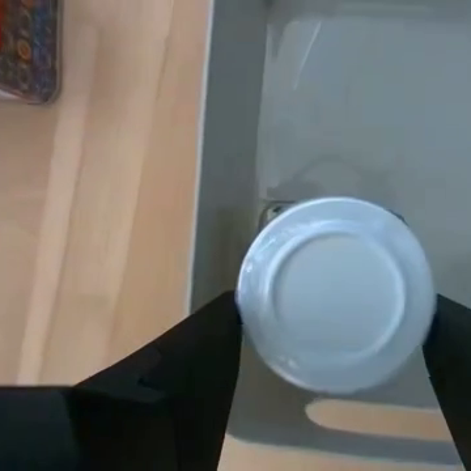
> For a 10 cm opening, is the white-lidded spice jar narrow enough? Answer in JSON.
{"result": true}
> What's the depth of the white-lidded spice jar in this frame in cm? Answer in JSON.
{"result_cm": 9.3}
